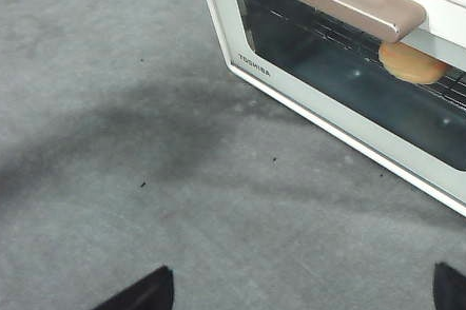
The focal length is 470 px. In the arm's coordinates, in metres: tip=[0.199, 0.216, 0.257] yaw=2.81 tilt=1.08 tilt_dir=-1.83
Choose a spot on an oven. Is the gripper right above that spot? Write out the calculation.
Oven: at (431, 51)
Spot straight below the gripper: below the picture
Error right in the picture ~ 0.065 m
Error up in the picture ~ 0.173 m
Picture right, in the arm's axes = (cos(yaw), sin(yaw)) = (cos(2.81), sin(2.81)) = (-0.946, 0.326)
Picture up, in the arm's axes = (-sin(yaw), cos(yaw)) = (-0.326, -0.946)
Move = error right * picture right + error up * picture up = 0.065 * (-0.946, 0.326) + 0.173 * (-0.326, -0.946) = (-0.118, -0.142) m
Target = tip + move = (0.199, 0.216) + (-0.118, -0.142) = (0.081, 0.074) m
Distance to move = sqrt((-0.118)**2 + (-0.142)**2) = 0.185 m
Lined up (within 0.02 m)? 0.185 >= 0.02, so no
